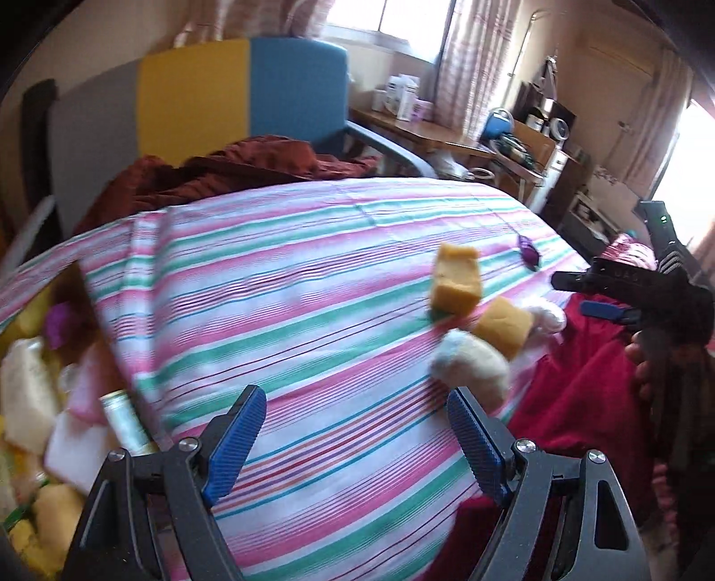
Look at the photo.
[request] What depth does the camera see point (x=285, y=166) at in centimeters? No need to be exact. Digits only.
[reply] 50
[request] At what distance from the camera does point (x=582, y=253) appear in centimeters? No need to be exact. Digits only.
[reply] 184
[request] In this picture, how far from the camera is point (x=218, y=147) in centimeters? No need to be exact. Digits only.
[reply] 70
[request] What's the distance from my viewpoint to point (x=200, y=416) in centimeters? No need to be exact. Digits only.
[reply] 18
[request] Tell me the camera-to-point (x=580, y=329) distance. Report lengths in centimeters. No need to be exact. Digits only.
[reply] 29
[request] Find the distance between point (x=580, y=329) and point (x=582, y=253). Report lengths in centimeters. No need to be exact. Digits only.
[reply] 241
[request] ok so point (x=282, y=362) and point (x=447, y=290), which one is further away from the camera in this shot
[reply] point (x=447, y=290)
